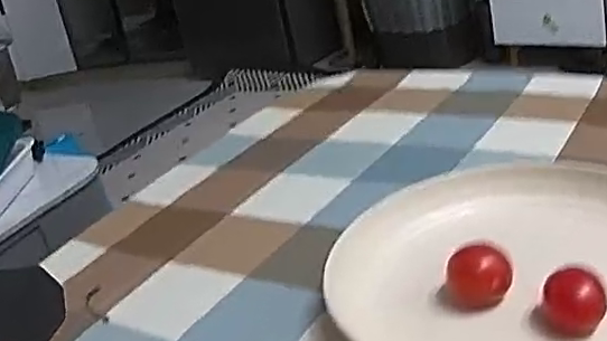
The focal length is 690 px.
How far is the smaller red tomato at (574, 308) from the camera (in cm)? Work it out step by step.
Actual size ≈ 3.1 cm
Opposite edges: (574, 266), (574, 337)
Size in pixels = 337 - 266 = 71 px
Distance from the camera = focal length × actual size / size in pixels = 690 × 3.1 / 71 = 30.1 cm
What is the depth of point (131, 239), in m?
0.470
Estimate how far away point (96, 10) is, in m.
2.771
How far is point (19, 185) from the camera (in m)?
0.856
